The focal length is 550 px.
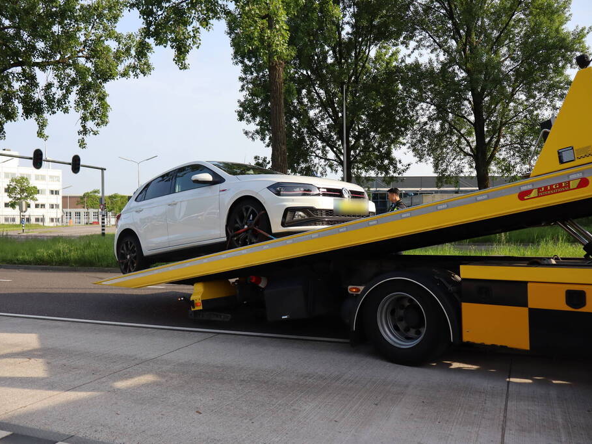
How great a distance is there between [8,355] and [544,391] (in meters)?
4.96

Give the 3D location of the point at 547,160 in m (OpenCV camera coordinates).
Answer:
(1.88, -0.46, 4.17)

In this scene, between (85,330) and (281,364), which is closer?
(281,364)

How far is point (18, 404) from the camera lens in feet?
13.2

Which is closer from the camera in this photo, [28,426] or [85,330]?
[28,426]

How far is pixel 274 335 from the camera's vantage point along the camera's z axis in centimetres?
649

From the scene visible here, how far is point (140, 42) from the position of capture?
1704cm

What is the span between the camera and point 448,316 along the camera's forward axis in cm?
467

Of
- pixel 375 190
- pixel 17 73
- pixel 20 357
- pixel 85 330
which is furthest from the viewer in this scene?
pixel 375 190

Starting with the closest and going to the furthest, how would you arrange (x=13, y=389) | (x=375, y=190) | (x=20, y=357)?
(x=13, y=389)
(x=20, y=357)
(x=375, y=190)

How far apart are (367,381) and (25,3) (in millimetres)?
20660

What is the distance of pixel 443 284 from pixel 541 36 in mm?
24446

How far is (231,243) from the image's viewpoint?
6.83 metres

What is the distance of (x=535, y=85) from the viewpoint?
25.9 metres

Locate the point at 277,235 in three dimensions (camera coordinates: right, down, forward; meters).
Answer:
(-0.22, 0.15, 6.34)

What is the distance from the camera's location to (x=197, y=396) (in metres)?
4.20

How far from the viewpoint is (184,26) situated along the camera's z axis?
16.4 metres

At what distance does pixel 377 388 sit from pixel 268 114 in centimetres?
2677

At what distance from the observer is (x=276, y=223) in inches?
248

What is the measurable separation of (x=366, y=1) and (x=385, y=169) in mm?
8989

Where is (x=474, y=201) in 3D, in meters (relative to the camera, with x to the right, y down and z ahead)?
(1.43, -0.17, 4.43)

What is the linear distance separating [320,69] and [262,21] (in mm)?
15275

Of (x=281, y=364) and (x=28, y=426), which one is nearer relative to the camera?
(x=28, y=426)
